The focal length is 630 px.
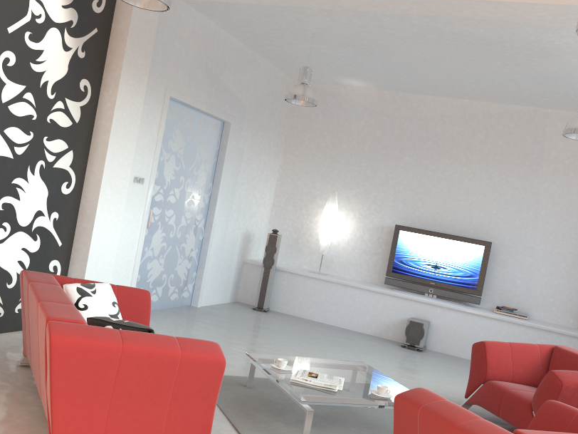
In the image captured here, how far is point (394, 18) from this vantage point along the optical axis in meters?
6.16

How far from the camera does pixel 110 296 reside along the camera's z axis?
455 cm

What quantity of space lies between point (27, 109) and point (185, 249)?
3.16m

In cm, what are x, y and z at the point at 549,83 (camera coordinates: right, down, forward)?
(305, -156, 732)

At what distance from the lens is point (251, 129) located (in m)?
8.94

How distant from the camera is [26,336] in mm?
4278

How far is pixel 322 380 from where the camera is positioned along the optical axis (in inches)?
176

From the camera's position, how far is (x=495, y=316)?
8.00 m

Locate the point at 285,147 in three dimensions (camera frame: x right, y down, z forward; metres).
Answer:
(-0.06, -1.10, 9.99)

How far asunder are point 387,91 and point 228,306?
3926 millimetres

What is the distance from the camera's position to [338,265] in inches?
375

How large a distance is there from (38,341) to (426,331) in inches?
221

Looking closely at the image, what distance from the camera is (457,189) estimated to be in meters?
8.92

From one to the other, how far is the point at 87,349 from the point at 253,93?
622 cm

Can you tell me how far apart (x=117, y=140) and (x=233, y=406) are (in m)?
2.86

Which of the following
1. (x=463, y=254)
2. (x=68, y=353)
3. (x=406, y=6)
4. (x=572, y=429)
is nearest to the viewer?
(x=68, y=353)

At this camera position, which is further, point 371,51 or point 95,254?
point 371,51

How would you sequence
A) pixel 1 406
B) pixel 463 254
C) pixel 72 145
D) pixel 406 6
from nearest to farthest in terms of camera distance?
pixel 1 406, pixel 406 6, pixel 72 145, pixel 463 254

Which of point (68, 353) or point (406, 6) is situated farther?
point (406, 6)

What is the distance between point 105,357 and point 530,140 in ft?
23.4

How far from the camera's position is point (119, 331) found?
325 centimetres

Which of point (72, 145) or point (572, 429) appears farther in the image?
point (72, 145)

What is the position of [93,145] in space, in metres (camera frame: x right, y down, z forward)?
(-1.83, -0.67, 6.04)
